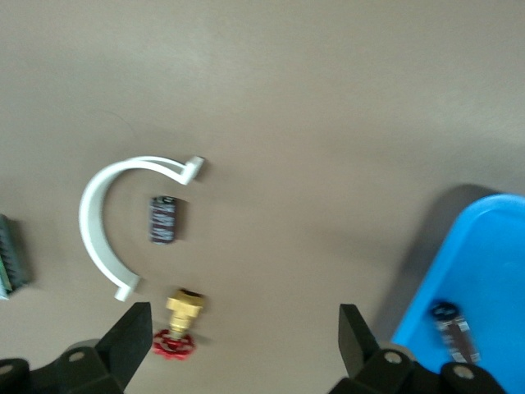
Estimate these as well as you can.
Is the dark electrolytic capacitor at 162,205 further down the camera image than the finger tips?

no

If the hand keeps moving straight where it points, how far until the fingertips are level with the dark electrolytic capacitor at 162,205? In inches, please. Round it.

7

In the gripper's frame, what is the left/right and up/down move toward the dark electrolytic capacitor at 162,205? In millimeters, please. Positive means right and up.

(-96, 42)

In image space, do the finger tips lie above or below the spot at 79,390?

above

